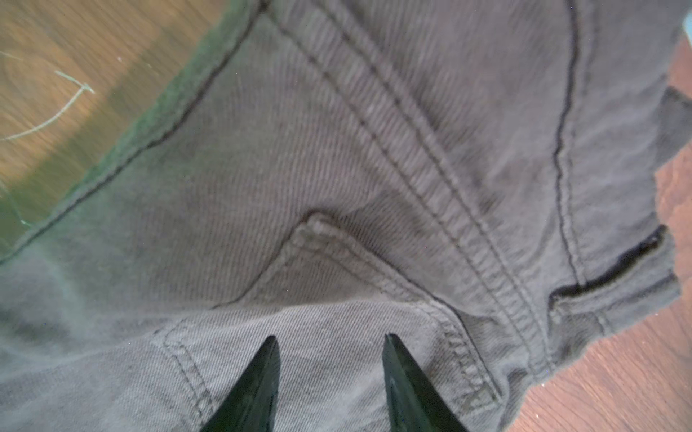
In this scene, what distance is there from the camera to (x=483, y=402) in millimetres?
121

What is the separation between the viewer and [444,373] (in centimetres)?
11.9

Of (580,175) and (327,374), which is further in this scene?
(327,374)

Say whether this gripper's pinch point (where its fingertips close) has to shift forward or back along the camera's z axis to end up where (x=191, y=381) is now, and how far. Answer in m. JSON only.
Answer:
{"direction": "forward", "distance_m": 0.020}

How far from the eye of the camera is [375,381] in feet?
0.41

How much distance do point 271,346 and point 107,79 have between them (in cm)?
11.4

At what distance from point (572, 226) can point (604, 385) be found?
0.393 feet

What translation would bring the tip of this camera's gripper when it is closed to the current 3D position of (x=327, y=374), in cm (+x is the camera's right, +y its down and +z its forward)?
(-0.6, 2.3, 2.5)

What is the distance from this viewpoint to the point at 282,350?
118mm

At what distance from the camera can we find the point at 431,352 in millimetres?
118

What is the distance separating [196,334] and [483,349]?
13.3 cm

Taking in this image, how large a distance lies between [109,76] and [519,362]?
0.696ft

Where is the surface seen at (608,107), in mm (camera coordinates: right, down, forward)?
(95, -35, 85)

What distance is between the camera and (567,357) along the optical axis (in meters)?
0.12

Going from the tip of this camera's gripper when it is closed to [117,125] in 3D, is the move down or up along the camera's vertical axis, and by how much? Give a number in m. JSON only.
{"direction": "up", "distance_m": 0.084}

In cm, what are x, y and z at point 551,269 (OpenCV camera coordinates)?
(9.1, 2.2, 10.4)

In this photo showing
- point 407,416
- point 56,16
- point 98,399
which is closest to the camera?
point 407,416

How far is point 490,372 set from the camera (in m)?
0.12

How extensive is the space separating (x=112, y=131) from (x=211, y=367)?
0.345 ft

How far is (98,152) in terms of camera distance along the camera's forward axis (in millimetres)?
100

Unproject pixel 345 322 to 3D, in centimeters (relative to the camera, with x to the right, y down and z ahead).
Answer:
(0.3, 4.9, 11.7)

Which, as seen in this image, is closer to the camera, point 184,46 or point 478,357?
point 184,46

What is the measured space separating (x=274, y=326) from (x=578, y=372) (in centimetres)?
17.5

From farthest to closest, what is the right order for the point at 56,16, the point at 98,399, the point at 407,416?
the point at 98,399
the point at 56,16
the point at 407,416

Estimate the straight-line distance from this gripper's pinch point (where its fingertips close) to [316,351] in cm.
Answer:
2.9

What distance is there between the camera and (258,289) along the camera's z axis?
9.4 centimetres
